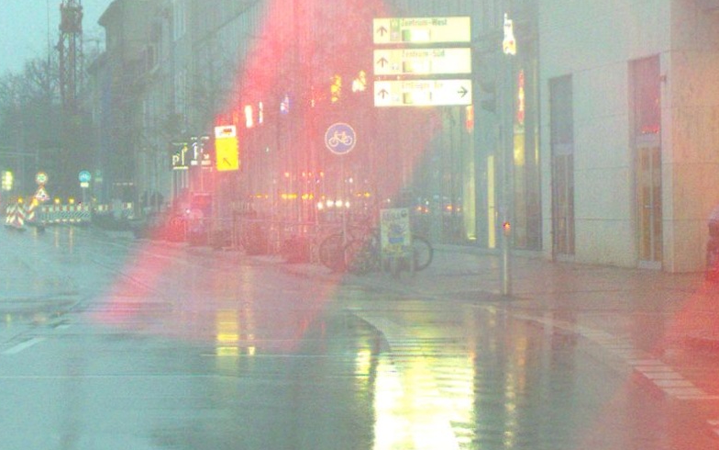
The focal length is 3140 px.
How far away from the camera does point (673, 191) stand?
56.9m

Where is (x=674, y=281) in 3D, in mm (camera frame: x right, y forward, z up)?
(5628, 56824, -1005)

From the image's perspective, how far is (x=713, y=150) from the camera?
5136 cm

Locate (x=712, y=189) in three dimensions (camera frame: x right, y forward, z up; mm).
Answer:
(5694, 51353, 566)

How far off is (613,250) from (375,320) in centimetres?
485

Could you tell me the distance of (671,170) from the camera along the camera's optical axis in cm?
5680

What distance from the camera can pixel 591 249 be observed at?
187 feet

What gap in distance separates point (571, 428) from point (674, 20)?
8.18m

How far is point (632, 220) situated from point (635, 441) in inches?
154

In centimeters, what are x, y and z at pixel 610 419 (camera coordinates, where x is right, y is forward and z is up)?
(452, 5717, -348)

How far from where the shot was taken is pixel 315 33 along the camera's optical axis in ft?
187

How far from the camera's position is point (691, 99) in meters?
51.8

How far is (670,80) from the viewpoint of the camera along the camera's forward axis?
56.7m

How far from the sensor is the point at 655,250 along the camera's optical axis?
5482cm

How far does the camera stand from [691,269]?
52.0 m
